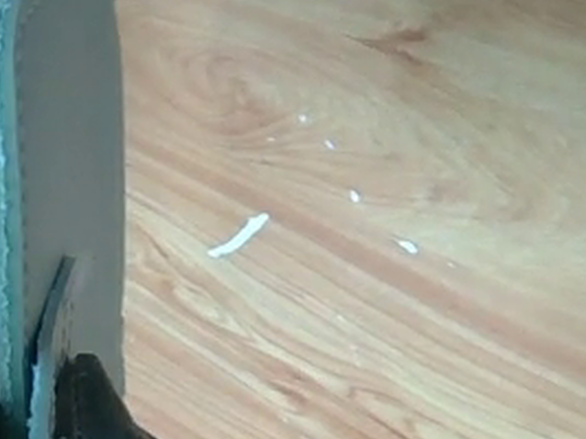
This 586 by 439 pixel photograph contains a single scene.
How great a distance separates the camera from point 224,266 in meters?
0.395

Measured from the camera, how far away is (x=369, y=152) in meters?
0.353

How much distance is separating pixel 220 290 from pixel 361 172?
8.2 cm

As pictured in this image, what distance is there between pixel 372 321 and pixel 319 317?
22mm

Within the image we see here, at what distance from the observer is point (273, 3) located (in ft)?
1.189

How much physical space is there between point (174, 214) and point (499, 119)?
0.141 meters

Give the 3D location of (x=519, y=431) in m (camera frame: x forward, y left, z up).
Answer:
(0.343, -0.074, -0.073)

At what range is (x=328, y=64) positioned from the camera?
35.5 cm

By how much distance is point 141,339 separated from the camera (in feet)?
1.393

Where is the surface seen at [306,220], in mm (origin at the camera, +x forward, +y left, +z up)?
(371, -3, -1)

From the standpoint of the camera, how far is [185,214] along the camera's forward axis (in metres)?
0.401

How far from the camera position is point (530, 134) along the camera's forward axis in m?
0.324

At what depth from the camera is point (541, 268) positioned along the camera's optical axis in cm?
33.0

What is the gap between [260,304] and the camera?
390 millimetres

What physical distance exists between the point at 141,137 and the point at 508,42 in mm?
155

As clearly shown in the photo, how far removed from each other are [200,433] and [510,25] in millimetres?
212

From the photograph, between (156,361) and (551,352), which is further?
(156,361)

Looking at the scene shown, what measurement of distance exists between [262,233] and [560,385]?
120 millimetres

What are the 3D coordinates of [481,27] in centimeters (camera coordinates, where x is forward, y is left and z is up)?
(32.5, -5.8, 6.1)
